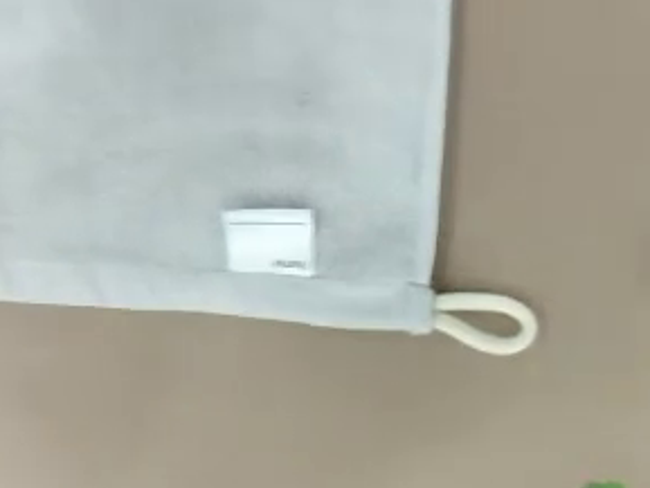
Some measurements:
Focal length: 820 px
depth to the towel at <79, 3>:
276mm
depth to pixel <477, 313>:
283mm
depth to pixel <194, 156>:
284mm
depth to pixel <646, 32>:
246mm
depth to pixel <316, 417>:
304mm
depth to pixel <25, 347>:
319mm
